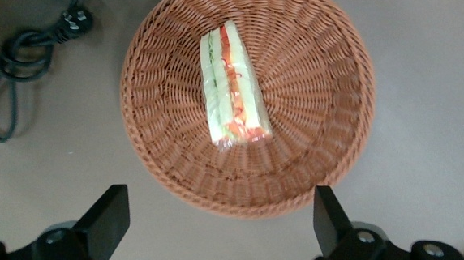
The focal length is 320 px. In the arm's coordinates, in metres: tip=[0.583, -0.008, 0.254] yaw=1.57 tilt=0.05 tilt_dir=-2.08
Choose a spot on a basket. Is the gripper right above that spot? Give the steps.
Basket: pixel (326, 44)
Where the gripper would land: (239, 126)
Error right in the image ≈ 0.099 m
Error up in the image ≈ 0.073 m
Image right, in the arm's axes = (cos(yaw), sin(yaw)) = (cos(1.57), sin(1.57)) = (0.001, 1.000)
Image up, in the arm's axes = (-sin(yaw), cos(yaw)) = (-1.000, 0.001)
Move = error right · image right + error up · image up = 0.099 · (0.001, 1.000) + 0.073 · (-1.000, 0.001) = (-0.073, 0.099) m
Target = tip + move = (0.583, -0.008) + (-0.073, 0.099) = (0.510, 0.091) m
Length of the move = √((-0.073)² + 0.099²) = 0.123 m
Lined up (within 0.02 m)? 0.123 ≥ 0.02, so no
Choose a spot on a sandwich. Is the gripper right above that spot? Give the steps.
Sandwich: pixel (231, 85)
Where the gripper would land: (239, 126)
Error right in the image ≈ -0.009 m
Error up in the image ≈ 0.035 m
Image right, in the arm's axes = (cos(yaw), sin(yaw)) = (cos(1.57), sin(1.57)) = (0.001, 1.000)
Image up, in the arm's axes = (-sin(yaw), cos(yaw)) = (-1.000, 0.001)
Move = error right · image right + error up · image up = -0.009 · (0.001, 1.000) + 0.035 · (-1.000, 0.001) = (-0.035, -0.009) m
Target = tip + move = (0.583, -0.008) + (-0.035, -0.009) = (0.548, -0.017) m
Length of the move = √((-0.035)² + (-0.009)²) = 0.036 m
Lined up (within 0.02 m)? 0.036 ≥ 0.02, so no
